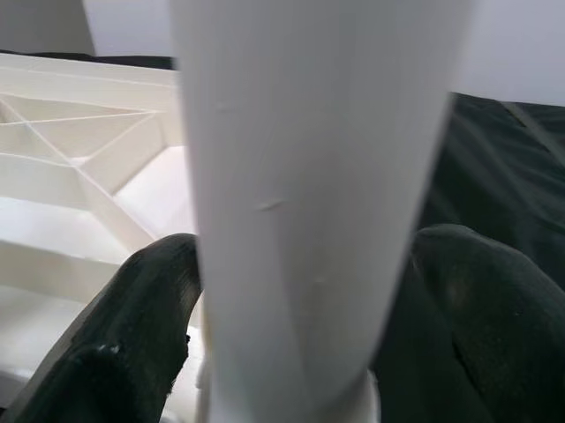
The camera is separated from the surface at [307, 305] by 6.3 centimetres.
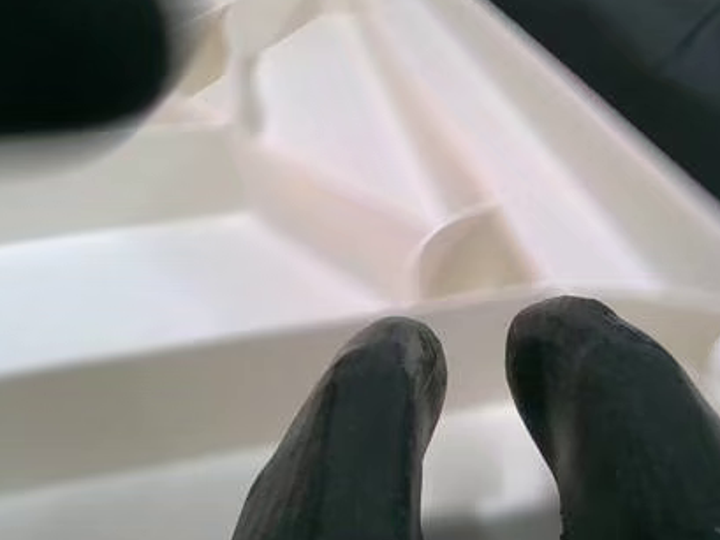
The camera is separated from the surface at [650, 433] by 6.3 centimetres.
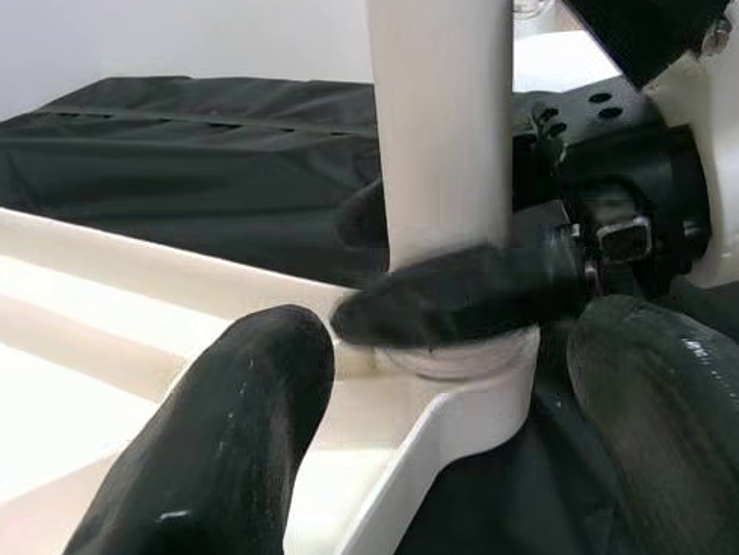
The camera is separated from the surface at [732, 554] by 5.7 centimetres.
